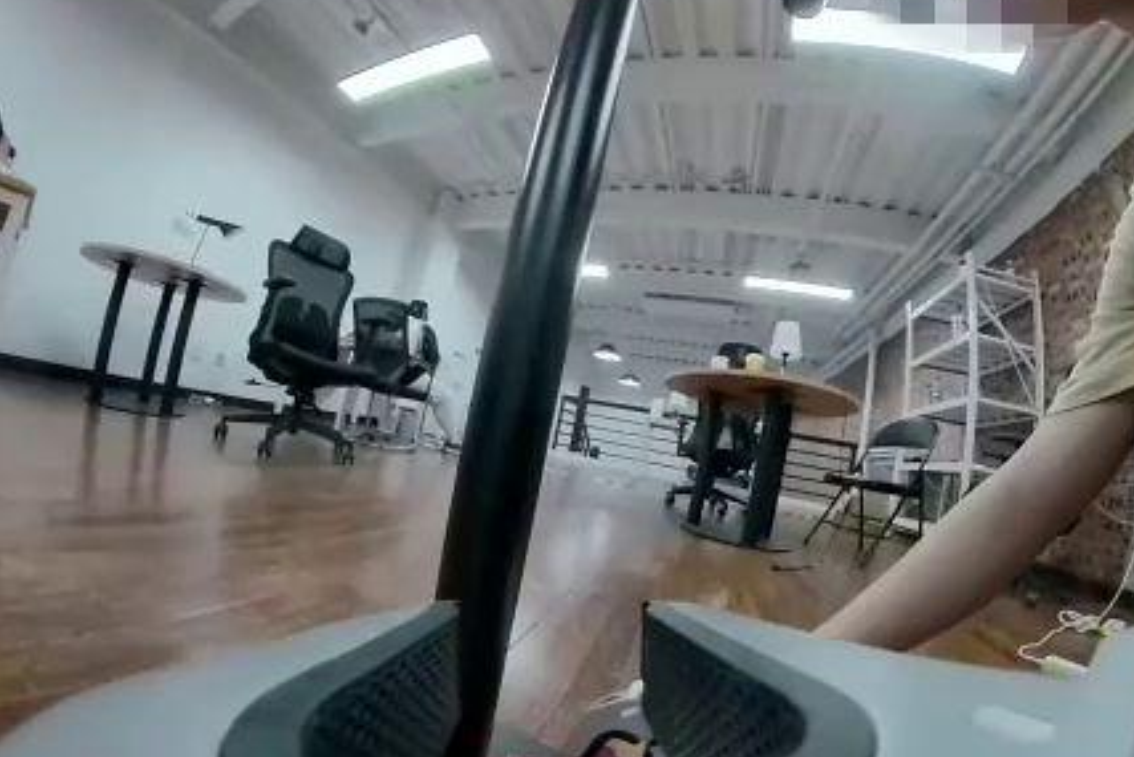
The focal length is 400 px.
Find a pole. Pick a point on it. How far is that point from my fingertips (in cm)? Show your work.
Where the fingertips would meet: pixel (580, 596), depth ≈ 11.0 cm
Pole: pixel (527, 343), depth ≈ 20.9 cm
Forward = object depth − fingertip depth = 20.9 − 11.0 = 9.9 cm
Right of the fingertips ≈ -2.2 cm
Down from the fingertips ≈ -9.0 cm
Total distance = √(forward² + right² + down²) = √(9.9² + (-2.2)² + (-9.0)²) = 13.6 cm
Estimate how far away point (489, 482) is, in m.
0.205
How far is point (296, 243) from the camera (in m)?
1.763
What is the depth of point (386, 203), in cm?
367.6
